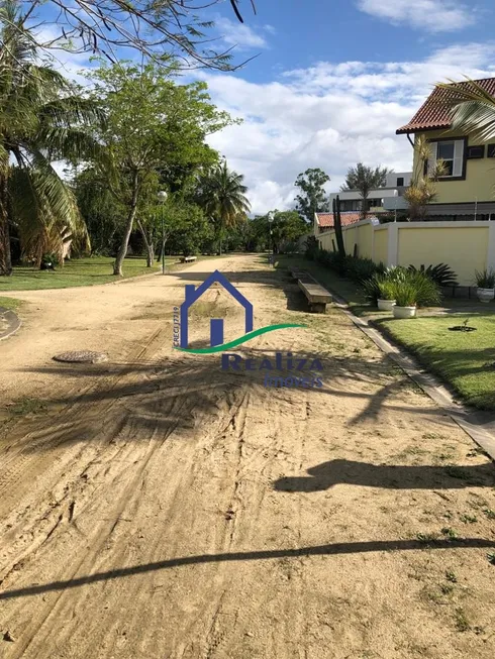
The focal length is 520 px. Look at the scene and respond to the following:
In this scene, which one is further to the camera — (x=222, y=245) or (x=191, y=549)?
(x=222, y=245)

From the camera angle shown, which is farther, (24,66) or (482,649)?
(24,66)

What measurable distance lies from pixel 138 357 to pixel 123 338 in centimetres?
136

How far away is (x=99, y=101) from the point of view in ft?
62.0

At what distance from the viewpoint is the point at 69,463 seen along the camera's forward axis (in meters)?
3.91

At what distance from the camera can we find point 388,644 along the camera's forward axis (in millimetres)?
2250

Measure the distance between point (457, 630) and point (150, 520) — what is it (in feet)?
5.86

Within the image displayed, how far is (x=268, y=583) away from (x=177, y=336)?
20.7ft

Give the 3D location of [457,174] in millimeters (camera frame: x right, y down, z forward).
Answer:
(8253, -6125, 20297)

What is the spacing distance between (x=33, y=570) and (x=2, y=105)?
40.3 ft

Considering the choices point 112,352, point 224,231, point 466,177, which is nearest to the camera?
point 112,352

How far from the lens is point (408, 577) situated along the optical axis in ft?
8.79

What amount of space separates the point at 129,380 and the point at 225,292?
31.7 feet

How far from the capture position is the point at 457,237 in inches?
581

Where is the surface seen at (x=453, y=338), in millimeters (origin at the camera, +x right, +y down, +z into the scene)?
(3390, 150, 8500)

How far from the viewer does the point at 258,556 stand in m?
2.85

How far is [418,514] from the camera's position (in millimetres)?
3297

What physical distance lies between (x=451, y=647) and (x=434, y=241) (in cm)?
1420

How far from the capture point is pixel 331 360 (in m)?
7.39

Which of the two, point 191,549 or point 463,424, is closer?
point 191,549

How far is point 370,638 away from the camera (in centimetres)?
228

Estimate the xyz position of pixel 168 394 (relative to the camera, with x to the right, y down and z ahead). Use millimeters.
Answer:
(-857, 699, 5574)

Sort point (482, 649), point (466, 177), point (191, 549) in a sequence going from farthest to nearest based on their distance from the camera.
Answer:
point (466, 177)
point (191, 549)
point (482, 649)
